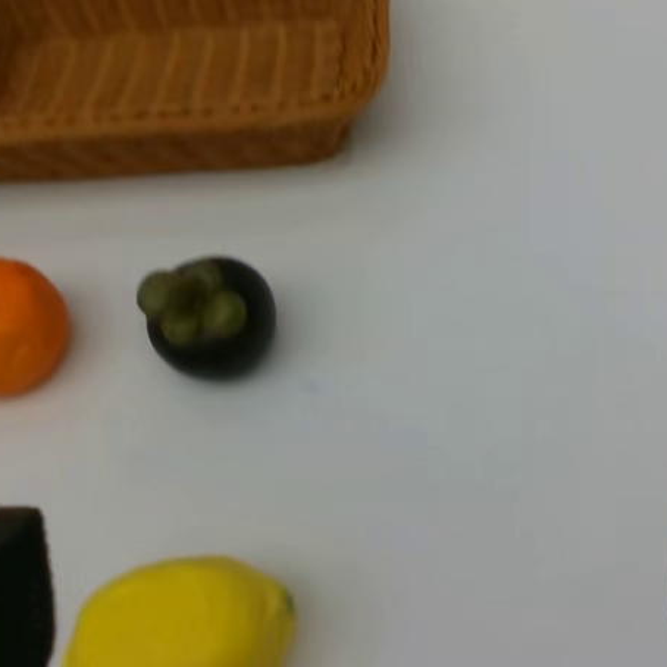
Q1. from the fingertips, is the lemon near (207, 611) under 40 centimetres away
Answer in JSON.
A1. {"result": true}

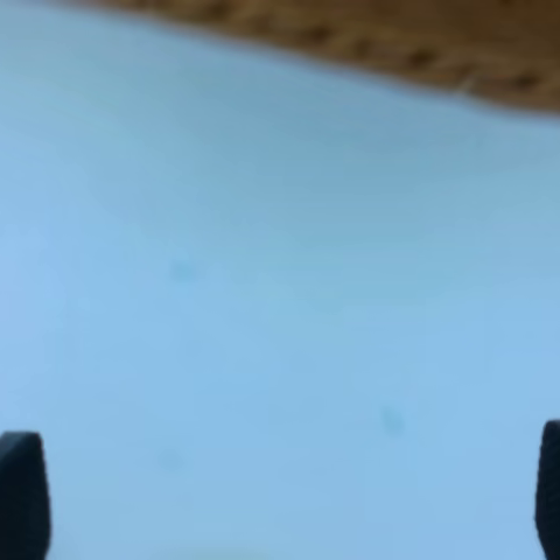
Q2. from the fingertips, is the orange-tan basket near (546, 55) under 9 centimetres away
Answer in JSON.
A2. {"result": false}

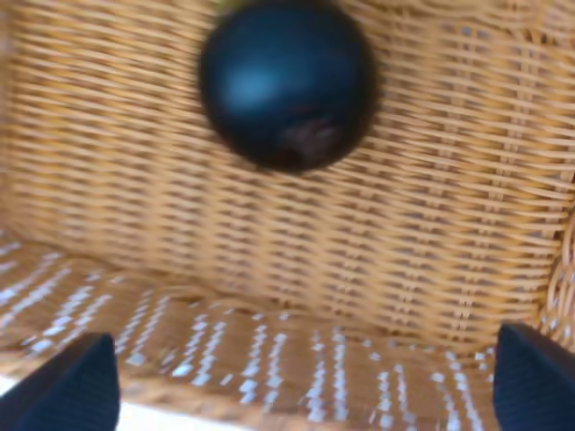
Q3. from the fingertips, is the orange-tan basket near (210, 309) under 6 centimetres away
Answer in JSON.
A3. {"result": false}

